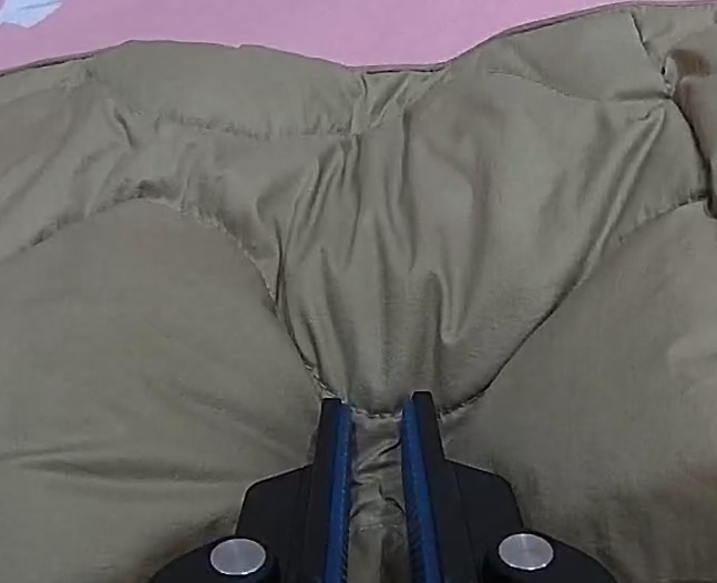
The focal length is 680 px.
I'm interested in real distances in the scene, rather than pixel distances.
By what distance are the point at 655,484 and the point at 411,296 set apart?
62 millimetres

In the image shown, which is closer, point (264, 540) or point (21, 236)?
point (264, 540)

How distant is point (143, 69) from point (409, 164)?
0.093 meters

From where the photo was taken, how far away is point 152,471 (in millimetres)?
112

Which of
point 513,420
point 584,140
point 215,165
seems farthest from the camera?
point 215,165

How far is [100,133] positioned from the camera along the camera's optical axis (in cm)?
17.2

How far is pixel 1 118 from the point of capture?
185 mm

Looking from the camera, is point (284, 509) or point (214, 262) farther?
point (214, 262)

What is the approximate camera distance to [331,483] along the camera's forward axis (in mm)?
95

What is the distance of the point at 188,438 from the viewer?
117 mm

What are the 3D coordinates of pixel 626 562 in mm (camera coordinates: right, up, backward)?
(39, -40, -91)

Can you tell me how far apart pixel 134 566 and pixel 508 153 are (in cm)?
10.8

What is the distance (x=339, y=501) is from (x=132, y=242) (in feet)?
0.259

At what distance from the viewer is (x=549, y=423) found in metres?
0.110

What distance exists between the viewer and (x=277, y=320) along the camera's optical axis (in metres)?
0.142

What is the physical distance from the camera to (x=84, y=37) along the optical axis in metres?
0.401

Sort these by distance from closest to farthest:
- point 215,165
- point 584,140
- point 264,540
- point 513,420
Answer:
1. point 264,540
2. point 513,420
3. point 584,140
4. point 215,165

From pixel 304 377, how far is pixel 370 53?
0.220 metres

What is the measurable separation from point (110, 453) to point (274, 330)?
42mm

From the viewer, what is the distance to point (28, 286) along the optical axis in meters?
0.134

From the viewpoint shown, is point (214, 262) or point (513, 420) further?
point (214, 262)

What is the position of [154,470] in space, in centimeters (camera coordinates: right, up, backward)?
(-3.5, -3.1, -11.2)

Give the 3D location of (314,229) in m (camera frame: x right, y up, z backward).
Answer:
(-0.010, 0.013, -0.150)
